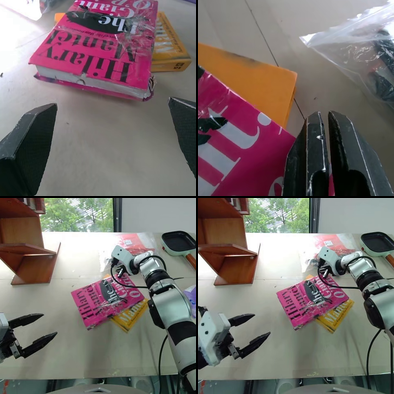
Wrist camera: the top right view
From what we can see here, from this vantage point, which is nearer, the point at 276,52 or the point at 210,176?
the point at 210,176

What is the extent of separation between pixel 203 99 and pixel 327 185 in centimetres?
7.4

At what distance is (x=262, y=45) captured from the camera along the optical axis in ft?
0.501

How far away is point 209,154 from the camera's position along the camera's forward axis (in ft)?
0.284

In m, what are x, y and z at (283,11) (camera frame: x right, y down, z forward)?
(-0.012, -0.083, 0.166)

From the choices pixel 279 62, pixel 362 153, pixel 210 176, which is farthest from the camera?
pixel 279 62

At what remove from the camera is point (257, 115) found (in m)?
0.094

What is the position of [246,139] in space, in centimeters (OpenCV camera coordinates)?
(-2.5, 2.1, 9.0)

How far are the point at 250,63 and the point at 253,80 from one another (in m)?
0.012

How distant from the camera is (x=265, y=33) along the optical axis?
156 mm

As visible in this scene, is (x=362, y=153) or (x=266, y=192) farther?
(x=266, y=192)

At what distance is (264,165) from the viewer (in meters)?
0.088

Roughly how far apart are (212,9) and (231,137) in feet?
0.415

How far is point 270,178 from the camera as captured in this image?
8.6cm

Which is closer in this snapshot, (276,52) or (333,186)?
(333,186)

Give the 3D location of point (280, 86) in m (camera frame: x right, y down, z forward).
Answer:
(-0.010, -0.007, 0.113)

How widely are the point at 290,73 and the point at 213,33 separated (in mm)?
87

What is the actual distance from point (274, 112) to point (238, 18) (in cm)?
10.3

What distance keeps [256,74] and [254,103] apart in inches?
0.76

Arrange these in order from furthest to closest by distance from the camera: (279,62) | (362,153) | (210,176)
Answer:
(279,62)
(210,176)
(362,153)

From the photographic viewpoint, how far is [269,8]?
16.6 cm

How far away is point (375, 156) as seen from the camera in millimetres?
63

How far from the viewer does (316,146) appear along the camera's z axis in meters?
0.066
